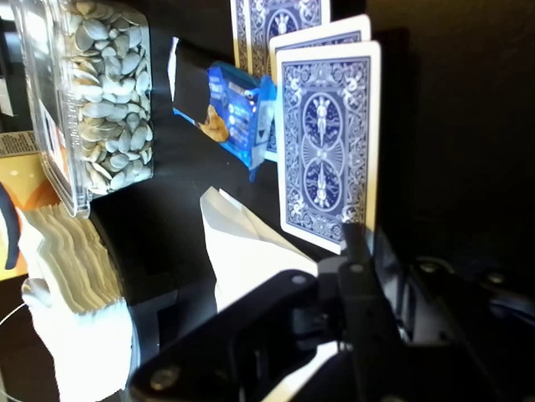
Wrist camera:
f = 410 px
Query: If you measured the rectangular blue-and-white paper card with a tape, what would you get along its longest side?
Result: 9.4 cm
